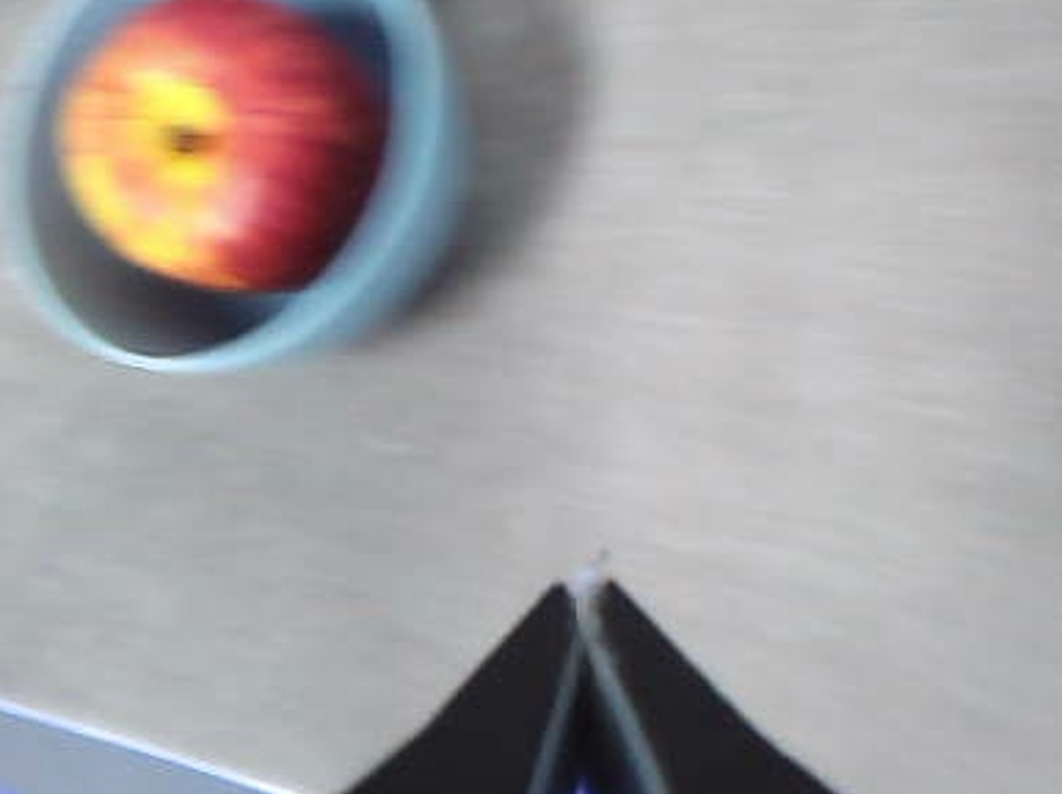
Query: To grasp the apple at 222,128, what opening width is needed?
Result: Looks like 8.0 cm.
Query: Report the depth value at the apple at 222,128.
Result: About 28.9 cm from the camera.
